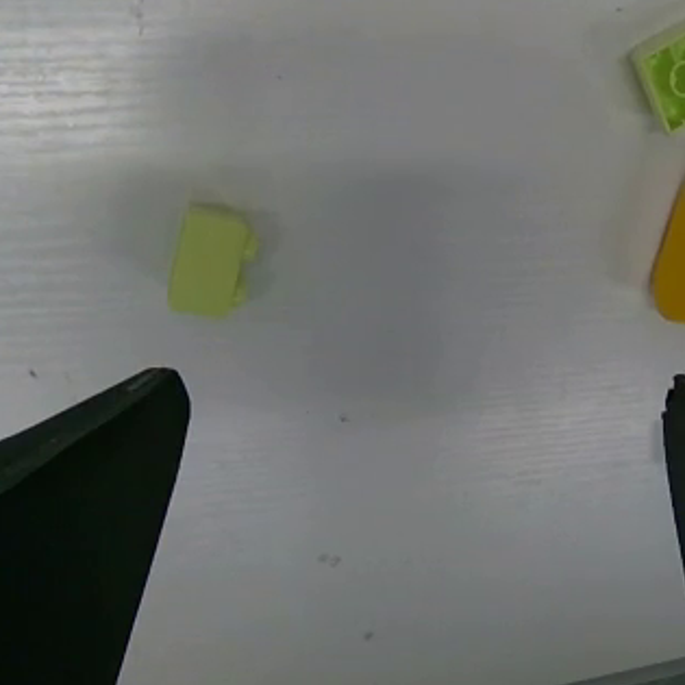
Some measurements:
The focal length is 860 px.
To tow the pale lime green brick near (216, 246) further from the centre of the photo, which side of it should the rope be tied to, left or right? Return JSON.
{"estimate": "left"}
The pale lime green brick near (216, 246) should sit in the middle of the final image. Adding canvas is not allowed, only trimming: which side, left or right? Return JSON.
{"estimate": "right"}
